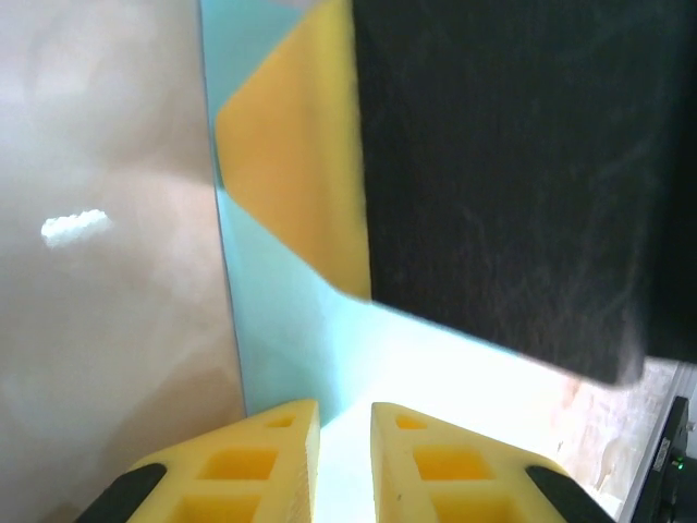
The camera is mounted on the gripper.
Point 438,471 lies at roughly 7 cm from the camera.
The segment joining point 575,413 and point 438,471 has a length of 20 cm.
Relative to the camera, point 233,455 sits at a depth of 7 cm.
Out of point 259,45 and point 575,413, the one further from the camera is point 575,413.
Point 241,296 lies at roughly 8 cm from the camera.
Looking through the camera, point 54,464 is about 6 cm away.
